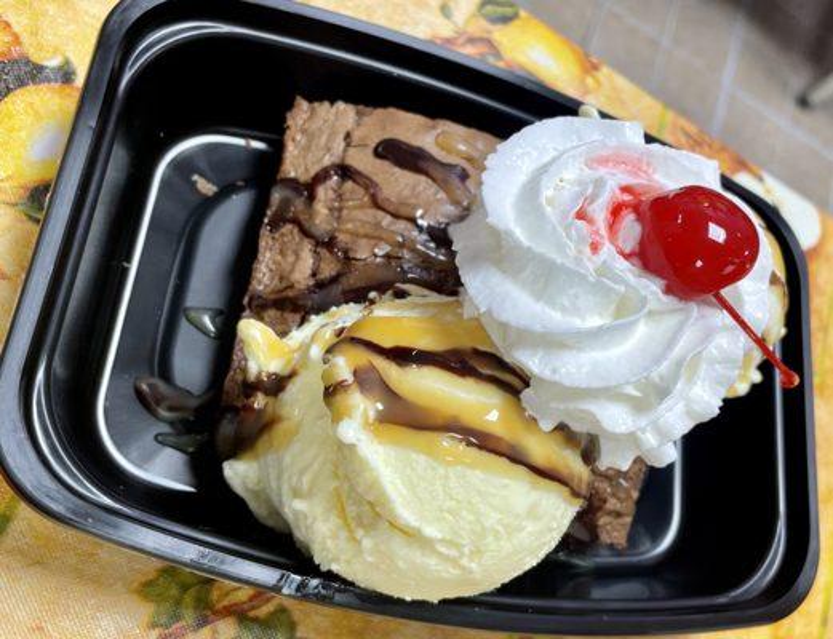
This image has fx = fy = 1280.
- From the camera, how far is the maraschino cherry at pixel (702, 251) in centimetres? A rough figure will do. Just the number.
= 27
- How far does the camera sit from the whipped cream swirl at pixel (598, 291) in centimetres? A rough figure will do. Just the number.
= 27
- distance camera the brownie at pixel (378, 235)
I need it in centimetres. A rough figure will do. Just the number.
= 31
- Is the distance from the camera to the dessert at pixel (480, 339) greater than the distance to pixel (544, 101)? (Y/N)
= N
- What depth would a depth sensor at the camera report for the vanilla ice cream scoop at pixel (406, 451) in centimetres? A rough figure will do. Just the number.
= 27
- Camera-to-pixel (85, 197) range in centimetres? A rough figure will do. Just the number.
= 28
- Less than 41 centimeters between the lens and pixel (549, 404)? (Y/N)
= Y
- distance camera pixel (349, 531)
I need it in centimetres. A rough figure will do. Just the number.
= 28
